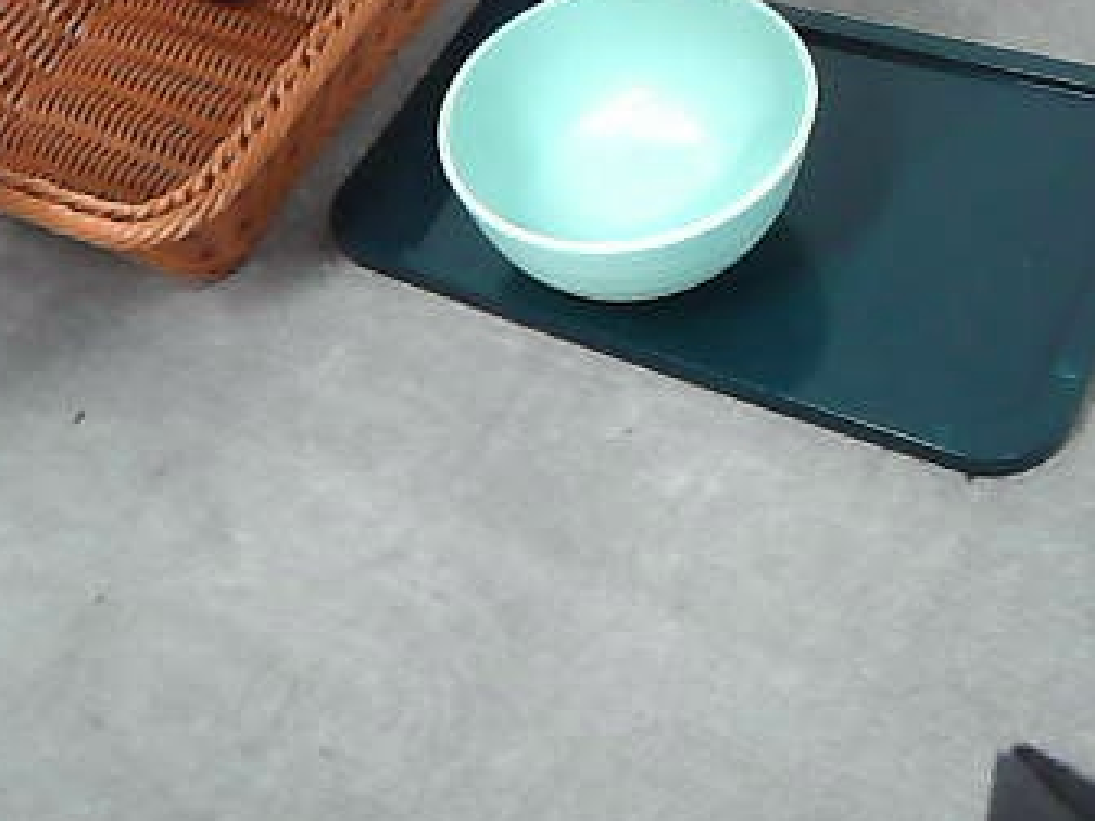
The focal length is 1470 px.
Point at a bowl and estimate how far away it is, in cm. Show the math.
Location: (630, 131)
Edge pixels: (505, 258), (761, 2)
Size in pixels = √((761 - 505)² + (258 - 2)²) = 362 px
True size ≈ 11.8 cm
Depth = focal length · true size / size in pixels = 1470 · 11.8 / 362 = 47.9 cm
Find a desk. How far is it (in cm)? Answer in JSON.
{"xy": [523, 646], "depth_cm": 43.5}
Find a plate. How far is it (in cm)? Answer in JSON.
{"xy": [979, 288], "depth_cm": 46.4}
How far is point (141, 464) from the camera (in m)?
0.505
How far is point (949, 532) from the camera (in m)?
0.425
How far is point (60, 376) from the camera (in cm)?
53.6
